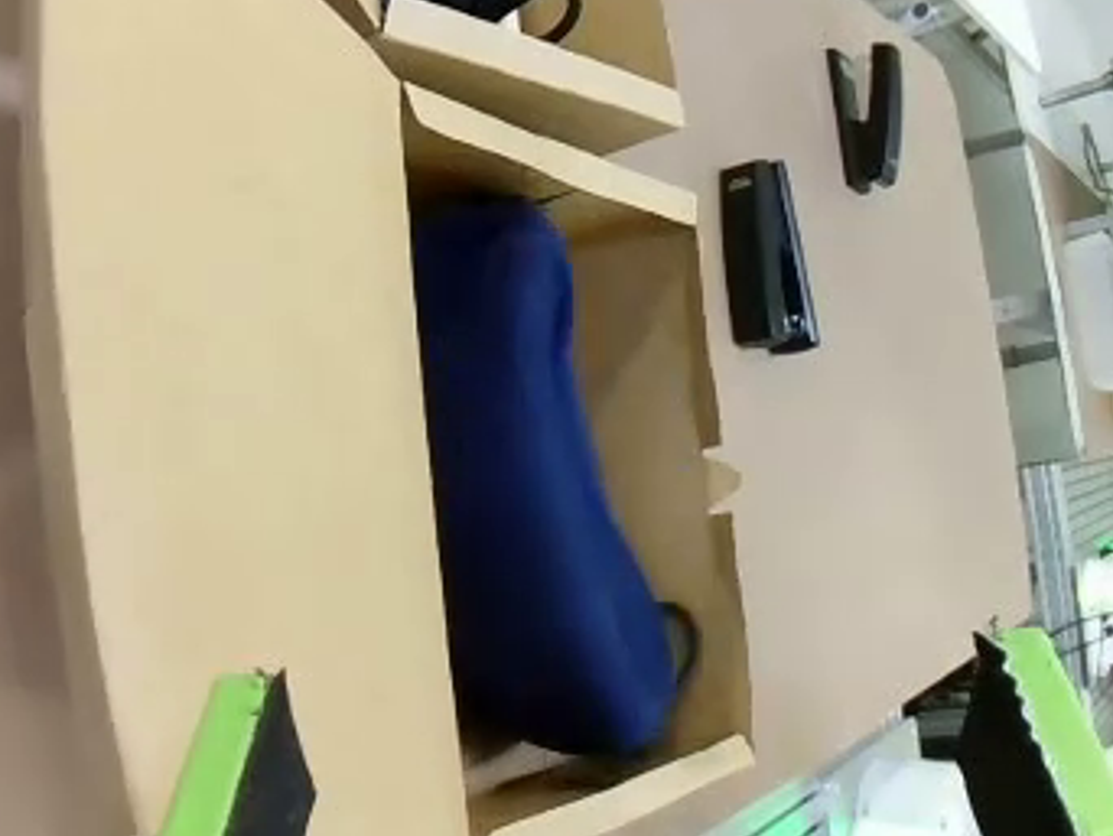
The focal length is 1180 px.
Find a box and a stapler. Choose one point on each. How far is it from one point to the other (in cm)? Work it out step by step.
Box: pixel (229, 154), depth ≈ 24.0 cm
Stapler: pixel (763, 252), depth ≈ 70.9 cm
Gap in the image plane ≈ 19.1 cm
Depth gap = 70.9 − 24.0 = 46.9 cm
Straight-line distance = √(gap in the image plane² + depth gap²) = √(19.1² + 46.9²) = 50.6 cm
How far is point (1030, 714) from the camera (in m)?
0.117
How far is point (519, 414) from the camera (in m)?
0.406
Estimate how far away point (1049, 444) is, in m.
2.026
